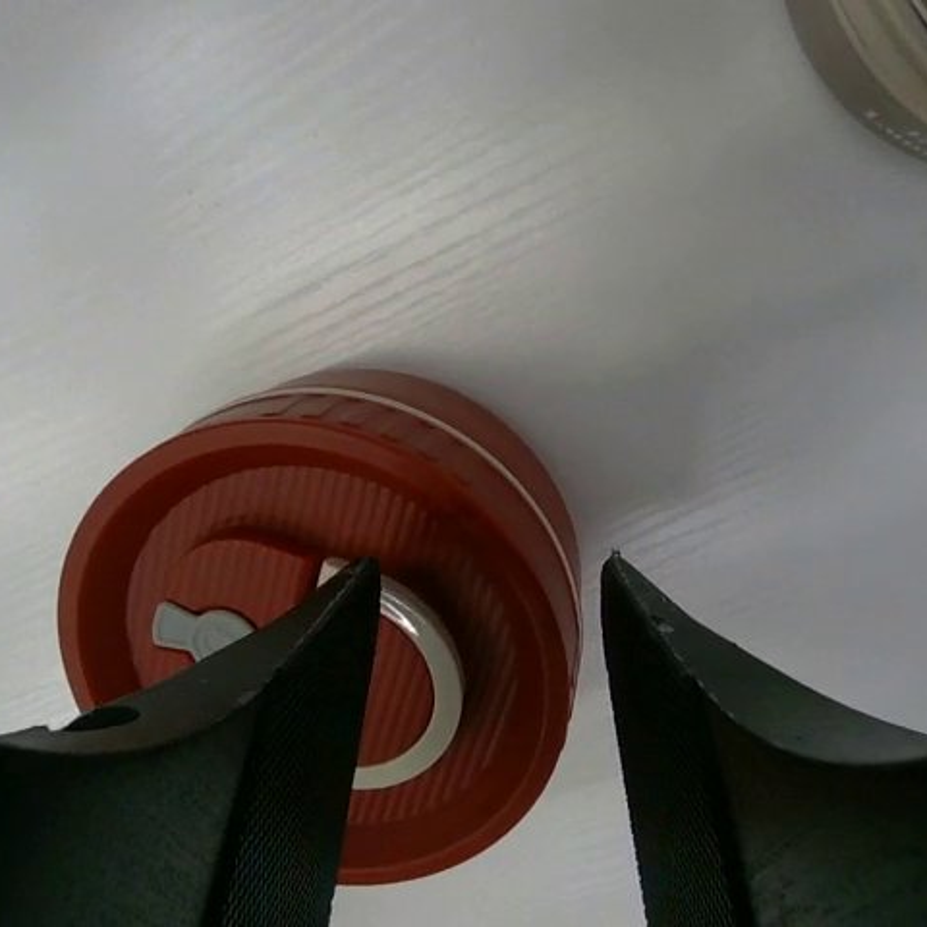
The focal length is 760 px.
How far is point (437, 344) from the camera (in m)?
0.199
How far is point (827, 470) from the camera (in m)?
0.195
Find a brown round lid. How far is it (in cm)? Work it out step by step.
Location: (342, 464)
Edges: (138, 461), (561, 745)
Span in pixels = sqrt((561 - 138)^2 + (745 - 461)^2) = 509 px
Actual span ≈ 10.5 cm
Depth = focal length * actual span / span in pixels = 760 * 10.5 / 509 = 15.7 cm
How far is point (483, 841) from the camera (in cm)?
16.8
